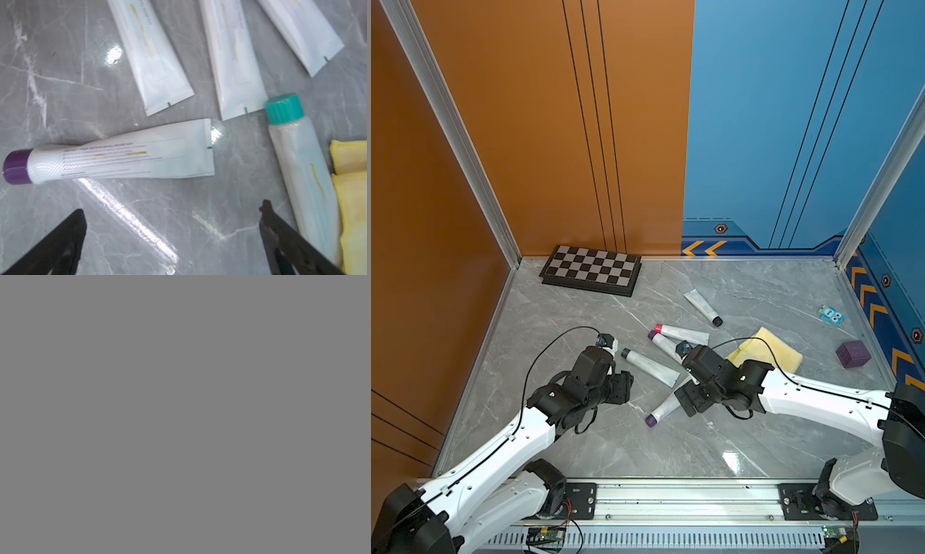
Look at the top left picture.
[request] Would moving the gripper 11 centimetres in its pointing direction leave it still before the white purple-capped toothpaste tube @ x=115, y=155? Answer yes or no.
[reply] No.
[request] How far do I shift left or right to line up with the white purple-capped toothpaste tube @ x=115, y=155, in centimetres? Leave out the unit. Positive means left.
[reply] 5.3
